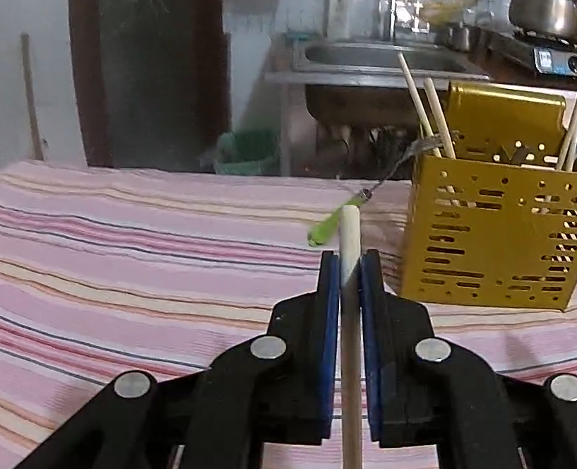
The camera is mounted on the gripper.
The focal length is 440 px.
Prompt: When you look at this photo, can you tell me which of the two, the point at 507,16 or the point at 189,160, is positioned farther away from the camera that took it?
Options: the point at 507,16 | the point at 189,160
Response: the point at 189,160

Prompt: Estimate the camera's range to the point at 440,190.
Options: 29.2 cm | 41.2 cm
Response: 29.2 cm

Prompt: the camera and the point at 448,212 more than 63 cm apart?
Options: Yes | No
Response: No

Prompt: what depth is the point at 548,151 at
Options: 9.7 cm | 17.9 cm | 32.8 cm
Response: 32.8 cm

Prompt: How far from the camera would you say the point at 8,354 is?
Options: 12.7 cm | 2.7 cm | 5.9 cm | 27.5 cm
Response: 27.5 cm

